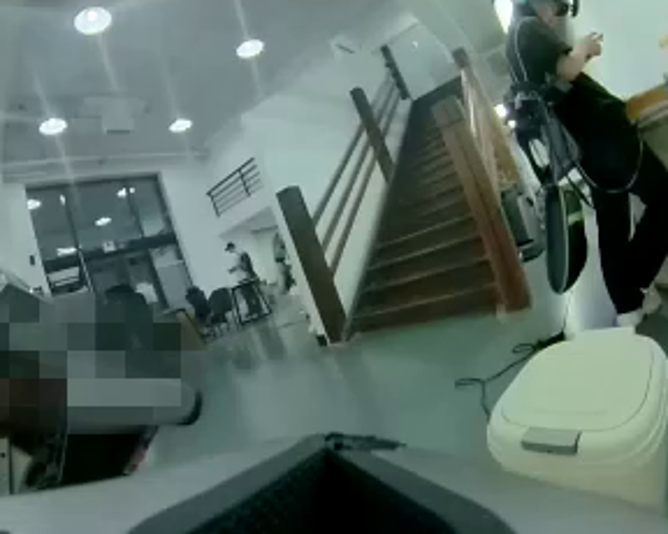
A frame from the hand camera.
1. how about the point at (481, 226), is it farther than 1.5 meters from the camera
Yes.
2. Ranking the point at (66, 412) and the point at (325, 261) by distance from the camera, which comes out farther?
The point at (325, 261).
3. Next, the distance between the point at (325, 347) and the point at (66, 412).
2.77 meters.
4. The point at (325, 347) is it farther from camera than the point at (560, 337)?
Yes.
5. Looking at this photo, what's the depth of the point at (513, 323)?
1.79 meters.
6. What's the range from the camera to the point at (356, 367)?
2.13 meters.
7. Tell me the distance between the point at (513, 323) and the point at (325, 261).
1.53 meters.
